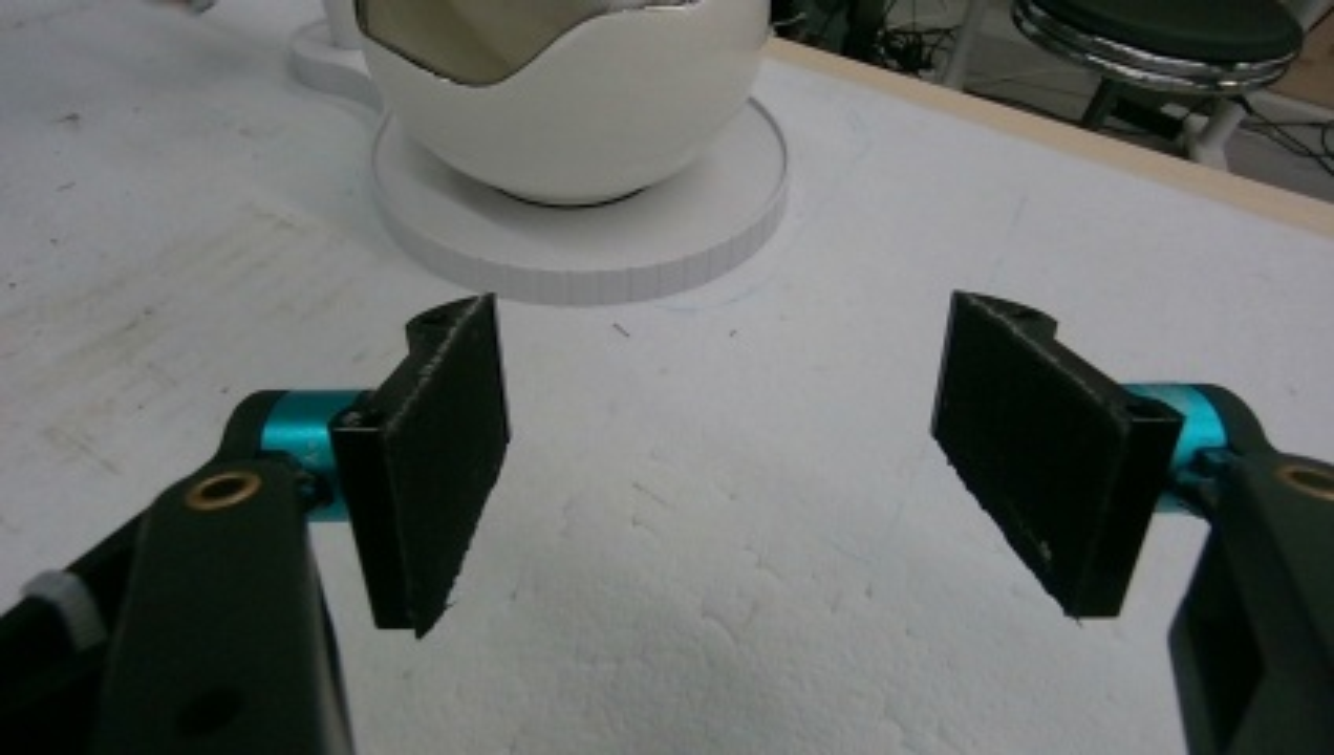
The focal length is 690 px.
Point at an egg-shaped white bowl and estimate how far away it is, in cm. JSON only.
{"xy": [586, 127], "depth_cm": 19.6}
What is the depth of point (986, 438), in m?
0.098
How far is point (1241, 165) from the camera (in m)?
1.640
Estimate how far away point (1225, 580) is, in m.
0.068
